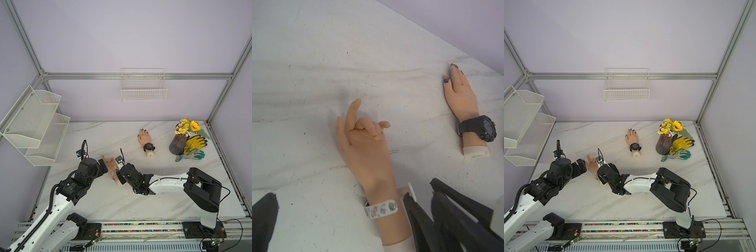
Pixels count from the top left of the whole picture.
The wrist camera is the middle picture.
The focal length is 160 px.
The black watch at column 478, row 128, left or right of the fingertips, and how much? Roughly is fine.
27 cm to the right or so.

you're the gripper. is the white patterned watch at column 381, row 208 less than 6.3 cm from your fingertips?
no

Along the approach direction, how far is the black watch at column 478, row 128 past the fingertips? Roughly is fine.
Looks like 22 cm.

